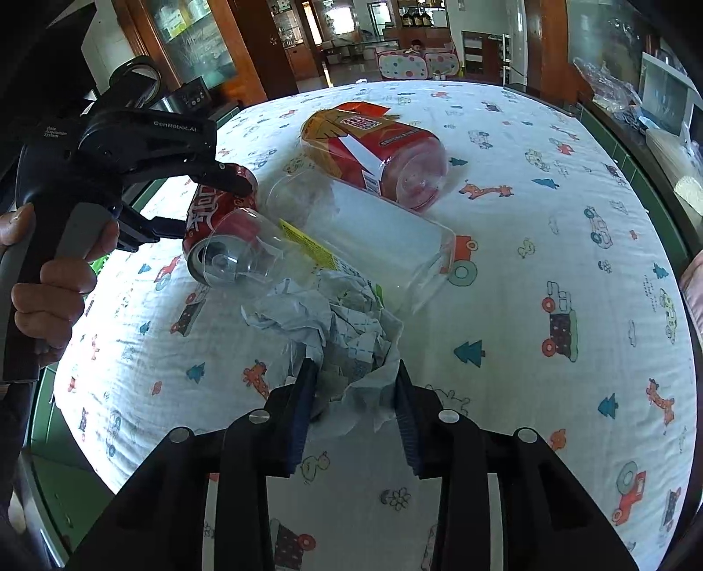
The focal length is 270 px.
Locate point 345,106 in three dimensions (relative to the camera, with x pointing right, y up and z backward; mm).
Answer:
(-6, 240, -275)

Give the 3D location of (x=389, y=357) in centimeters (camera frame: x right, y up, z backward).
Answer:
(1.7, -2.5, -11.2)

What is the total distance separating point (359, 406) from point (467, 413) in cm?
6.5

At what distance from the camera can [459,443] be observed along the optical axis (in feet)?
0.207

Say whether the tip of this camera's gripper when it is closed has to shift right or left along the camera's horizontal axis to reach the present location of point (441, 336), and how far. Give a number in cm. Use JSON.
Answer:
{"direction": "right", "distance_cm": 5.3}

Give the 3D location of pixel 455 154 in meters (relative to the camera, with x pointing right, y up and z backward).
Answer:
(0.113, 0.155, -0.245)

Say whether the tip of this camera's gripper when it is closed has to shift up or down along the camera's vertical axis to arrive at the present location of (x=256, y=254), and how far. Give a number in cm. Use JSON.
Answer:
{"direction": "up", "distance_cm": 6.3}

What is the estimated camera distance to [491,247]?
17.6 cm

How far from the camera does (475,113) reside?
300 mm

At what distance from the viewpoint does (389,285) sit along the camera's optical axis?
0.158 m

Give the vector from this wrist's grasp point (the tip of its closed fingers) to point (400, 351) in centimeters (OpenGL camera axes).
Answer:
(2.8, 0.6, -2.5)

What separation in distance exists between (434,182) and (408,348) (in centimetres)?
13.1

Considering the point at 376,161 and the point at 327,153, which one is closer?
the point at 376,161

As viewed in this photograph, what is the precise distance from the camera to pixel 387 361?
11.1cm

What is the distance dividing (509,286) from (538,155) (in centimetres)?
20.7

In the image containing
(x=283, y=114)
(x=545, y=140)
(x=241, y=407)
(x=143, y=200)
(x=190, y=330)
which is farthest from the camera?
(x=143, y=200)

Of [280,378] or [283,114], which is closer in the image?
[280,378]

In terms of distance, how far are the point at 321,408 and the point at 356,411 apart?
0.047 ft

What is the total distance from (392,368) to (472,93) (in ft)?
1.682

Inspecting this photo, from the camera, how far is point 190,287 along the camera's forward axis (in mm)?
225

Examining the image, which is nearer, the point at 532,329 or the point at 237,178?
the point at 532,329

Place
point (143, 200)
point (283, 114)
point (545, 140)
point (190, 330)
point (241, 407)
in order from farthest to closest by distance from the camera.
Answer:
point (143, 200), point (283, 114), point (545, 140), point (190, 330), point (241, 407)

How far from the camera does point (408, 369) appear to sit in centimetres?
14.7

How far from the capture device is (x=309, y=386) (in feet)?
0.318

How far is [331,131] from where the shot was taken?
0.646 ft

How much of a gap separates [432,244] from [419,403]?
0.103 m

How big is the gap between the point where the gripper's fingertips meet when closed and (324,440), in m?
0.045
